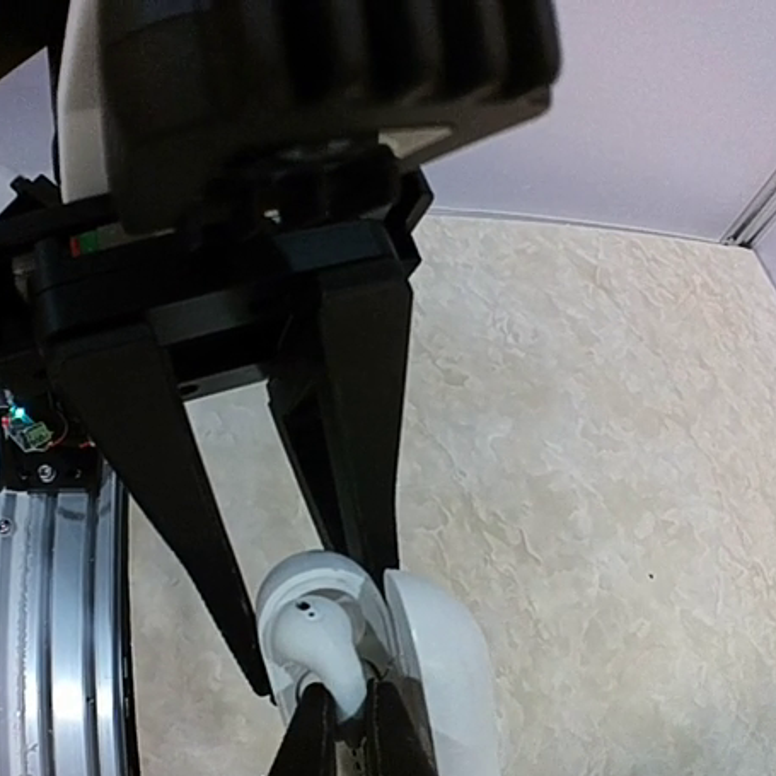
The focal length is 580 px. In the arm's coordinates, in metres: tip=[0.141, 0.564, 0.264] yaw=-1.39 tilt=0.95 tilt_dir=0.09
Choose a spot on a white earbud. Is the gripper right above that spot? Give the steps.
White earbud: at (311, 631)
Where the gripper would land: (348, 706)
Error right in the picture ≈ -0.008 m
Error up in the picture ≈ 0.013 m
Picture right, in the arm's axes = (cos(yaw), sin(yaw)) = (cos(-1.39), sin(-1.39)) = (0.180, -0.984)
Picture up, in the arm's axes = (-sin(yaw), cos(yaw)) = (0.984, 0.180)
Move = error right × picture right + error up × picture up = -0.008 × (0.180, -0.984) + 0.013 × (0.984, 0.180) = (0.011, 0.010) m
Goal = tip + move = (0.141, 0.564) + (0.011, 0.010) = (0.152, 0.574) m
Distance to move = √(0.011² + 0.010²) = 0.015 m
Lined up (within 0.02 m)? 0.015 < 0.02, so yes
